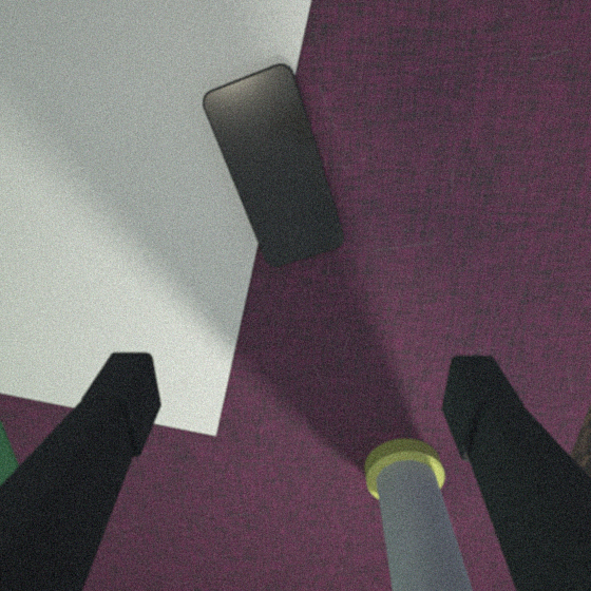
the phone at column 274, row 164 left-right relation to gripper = left
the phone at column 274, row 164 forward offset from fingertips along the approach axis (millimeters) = 279
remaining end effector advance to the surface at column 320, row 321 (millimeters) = 287
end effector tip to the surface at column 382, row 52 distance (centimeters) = 30.6
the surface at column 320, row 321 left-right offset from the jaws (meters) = right: 0.019
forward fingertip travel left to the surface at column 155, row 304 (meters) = 0.286
